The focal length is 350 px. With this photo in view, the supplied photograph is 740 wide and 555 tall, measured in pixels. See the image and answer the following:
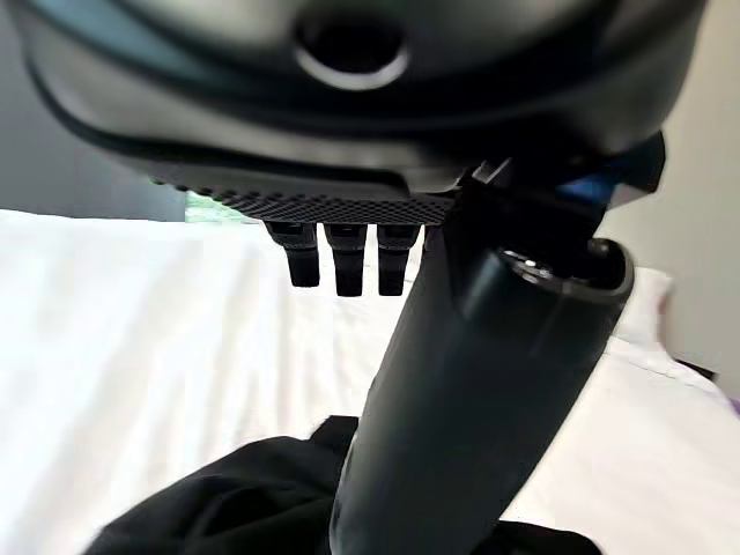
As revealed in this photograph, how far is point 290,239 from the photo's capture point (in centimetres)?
13.4

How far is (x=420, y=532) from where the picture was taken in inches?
3.32

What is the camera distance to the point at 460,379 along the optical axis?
6.4 centimetres

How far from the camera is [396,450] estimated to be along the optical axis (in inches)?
2.98

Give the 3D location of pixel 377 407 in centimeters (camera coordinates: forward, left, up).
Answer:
(8.1, 0.2, -2.7)

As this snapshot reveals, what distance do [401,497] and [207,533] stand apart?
8.9 cm

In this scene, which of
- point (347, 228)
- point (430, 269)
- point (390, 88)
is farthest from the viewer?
point (347, 228)

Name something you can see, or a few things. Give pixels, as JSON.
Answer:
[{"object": "black garment", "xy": [231, 508]}]

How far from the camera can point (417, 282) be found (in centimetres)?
7.4

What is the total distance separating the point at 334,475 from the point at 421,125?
0.14m

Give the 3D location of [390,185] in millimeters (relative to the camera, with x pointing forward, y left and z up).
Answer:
(62, -1, 19)

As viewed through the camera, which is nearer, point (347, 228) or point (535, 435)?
point (535, 435)

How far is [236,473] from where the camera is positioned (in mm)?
148

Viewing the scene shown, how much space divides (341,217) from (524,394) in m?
0.06

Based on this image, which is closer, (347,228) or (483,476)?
(483,476)

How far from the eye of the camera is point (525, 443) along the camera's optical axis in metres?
0.07

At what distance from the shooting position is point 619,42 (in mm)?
43
